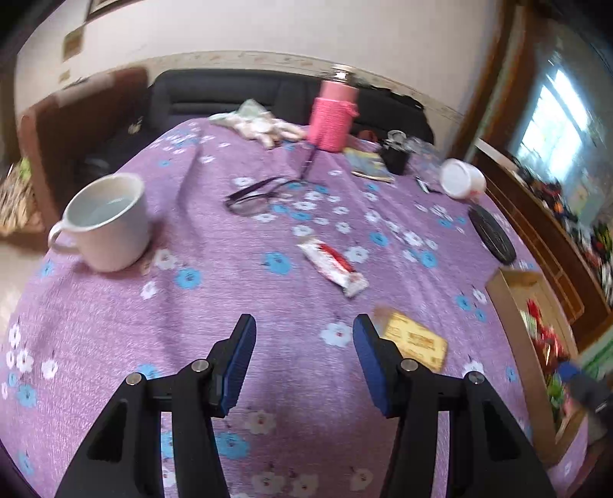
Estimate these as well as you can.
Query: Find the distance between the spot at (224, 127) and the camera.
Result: About 44.3 cm
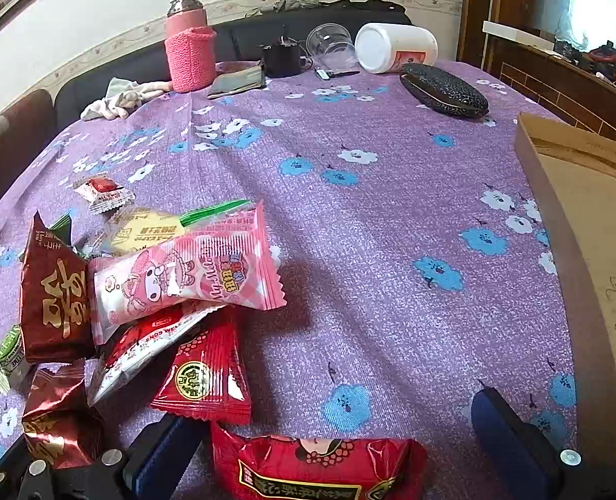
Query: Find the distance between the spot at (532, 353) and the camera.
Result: About 11.3 cm
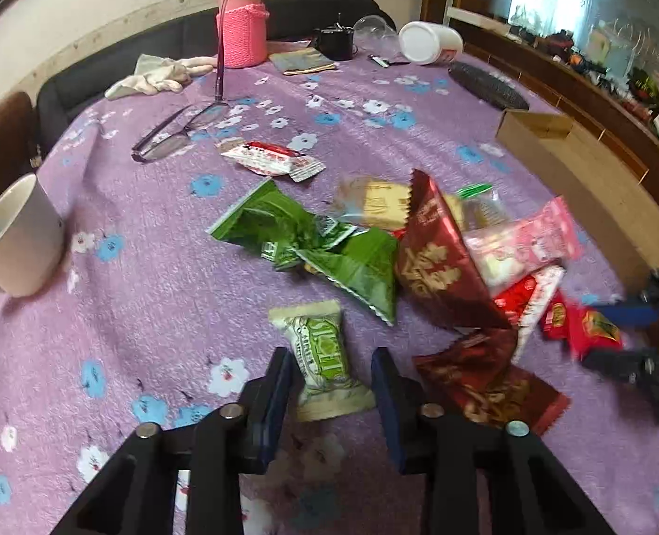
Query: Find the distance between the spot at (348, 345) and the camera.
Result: About 13.2 cm
